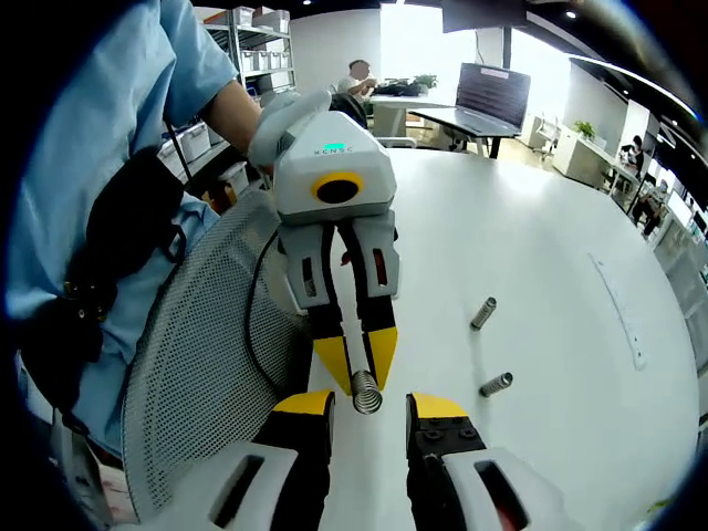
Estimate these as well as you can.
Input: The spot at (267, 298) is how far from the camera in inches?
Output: In camera coordinates, the spot at (267, 298) has a depth of 10.7 inches.
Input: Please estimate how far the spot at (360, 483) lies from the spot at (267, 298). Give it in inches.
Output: The distance separating the spot at (360, 483) and the spot at (267, 298) is roughly 9.4 inches.
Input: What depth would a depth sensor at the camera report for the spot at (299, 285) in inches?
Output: From the viewpoint of this photo, the spot at (299, 285) is 6.0 inches away.
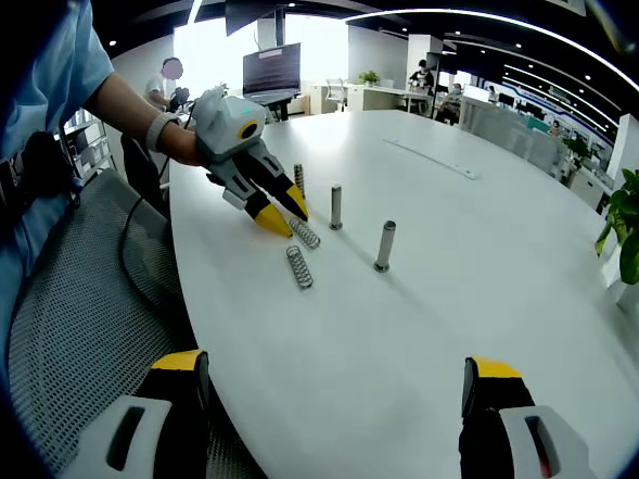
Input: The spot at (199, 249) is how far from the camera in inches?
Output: In camera coordinates, the spot at (199, 249) has a depth of 10.9 inches.
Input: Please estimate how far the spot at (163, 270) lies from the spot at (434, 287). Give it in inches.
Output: The distance separating the spot at (163, 270) and the spot at (434, 287) is roughly 13.4 inches.
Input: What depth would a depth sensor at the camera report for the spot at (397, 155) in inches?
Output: From the viewpoint of this photo, the spot at (397, 155) is 20.0 inches away.
